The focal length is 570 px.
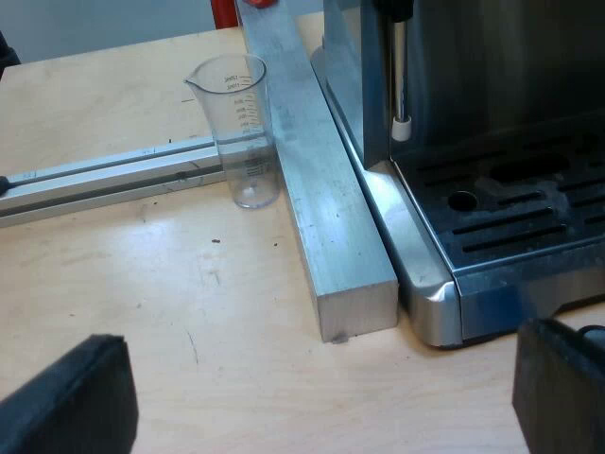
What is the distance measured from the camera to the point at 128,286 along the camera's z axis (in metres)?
0.426

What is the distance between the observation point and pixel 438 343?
0.351 metres

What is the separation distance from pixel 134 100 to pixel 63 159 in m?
0.101

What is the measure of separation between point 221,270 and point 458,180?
18.2 centimetres

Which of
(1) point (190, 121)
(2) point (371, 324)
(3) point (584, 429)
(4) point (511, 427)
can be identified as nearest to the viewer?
(3) point (584, 429)

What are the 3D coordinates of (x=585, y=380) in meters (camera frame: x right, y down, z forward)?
(0.044, 0.022, 0.093)

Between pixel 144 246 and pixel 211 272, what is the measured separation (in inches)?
2.55

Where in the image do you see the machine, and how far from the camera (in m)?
(492, 85), 0.388 m

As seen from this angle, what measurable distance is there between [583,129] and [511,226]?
11.4cm

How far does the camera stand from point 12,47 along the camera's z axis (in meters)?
0.849

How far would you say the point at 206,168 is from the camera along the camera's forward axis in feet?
1.583

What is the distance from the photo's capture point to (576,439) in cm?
9.7

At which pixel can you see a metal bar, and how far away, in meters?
(326,208), 0.390 meters

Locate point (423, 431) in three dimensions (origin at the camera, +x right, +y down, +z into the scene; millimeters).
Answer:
(65, 109, 331)

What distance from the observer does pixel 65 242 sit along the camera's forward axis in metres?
0.462

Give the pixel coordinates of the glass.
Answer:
(241,132)

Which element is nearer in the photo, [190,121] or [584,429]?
[584,429]

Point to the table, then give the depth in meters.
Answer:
(189,303), 0.409 meters

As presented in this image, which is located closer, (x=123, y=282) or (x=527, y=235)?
(x=527, y=235)

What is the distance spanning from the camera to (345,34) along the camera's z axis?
1.293ft

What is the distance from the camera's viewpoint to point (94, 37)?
2.797 ft
